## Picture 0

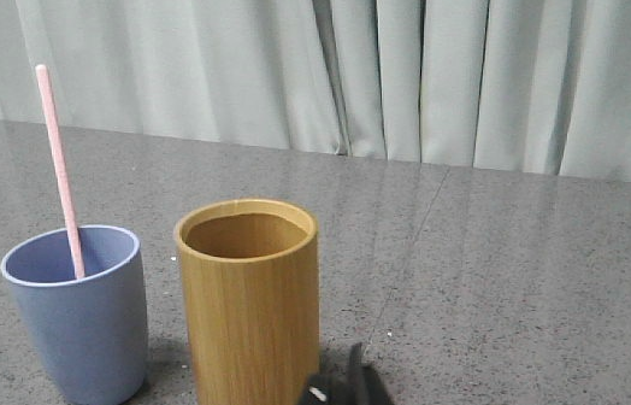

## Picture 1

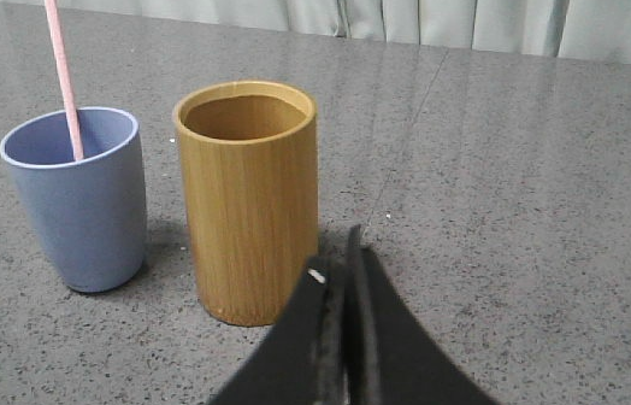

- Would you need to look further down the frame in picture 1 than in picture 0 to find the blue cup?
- no
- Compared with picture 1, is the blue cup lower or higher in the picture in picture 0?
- lower
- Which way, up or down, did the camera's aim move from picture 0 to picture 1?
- down
